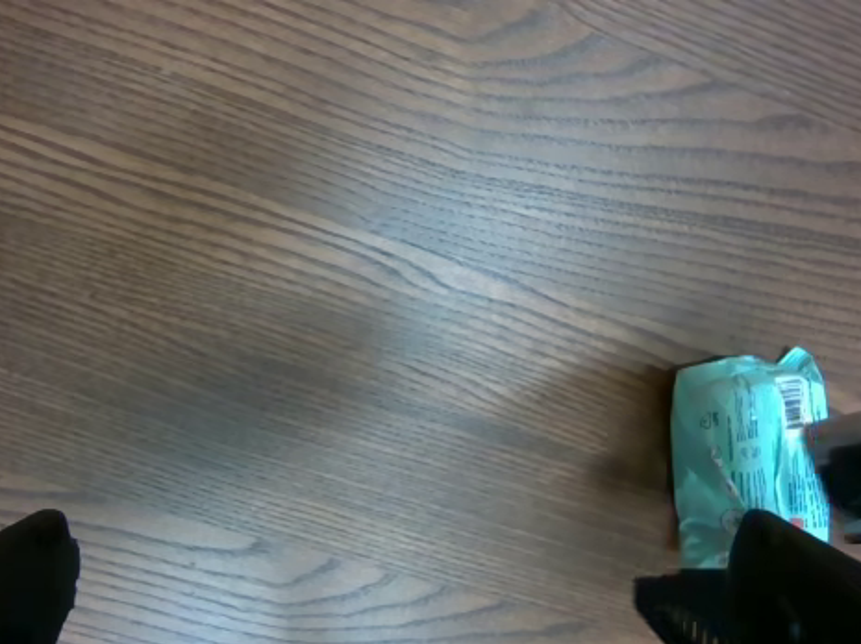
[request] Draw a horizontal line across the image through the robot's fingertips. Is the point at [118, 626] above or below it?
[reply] below
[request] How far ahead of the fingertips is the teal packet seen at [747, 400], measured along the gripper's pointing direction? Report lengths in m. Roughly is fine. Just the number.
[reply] 0.16
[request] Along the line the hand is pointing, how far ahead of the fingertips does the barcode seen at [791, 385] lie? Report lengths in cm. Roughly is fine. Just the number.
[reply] 17
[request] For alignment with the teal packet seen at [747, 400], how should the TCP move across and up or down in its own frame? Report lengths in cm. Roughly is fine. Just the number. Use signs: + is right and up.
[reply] 17, -8
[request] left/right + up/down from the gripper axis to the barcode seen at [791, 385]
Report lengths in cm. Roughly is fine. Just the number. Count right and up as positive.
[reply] 20, -7
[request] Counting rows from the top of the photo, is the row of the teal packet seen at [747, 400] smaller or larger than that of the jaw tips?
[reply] smaller
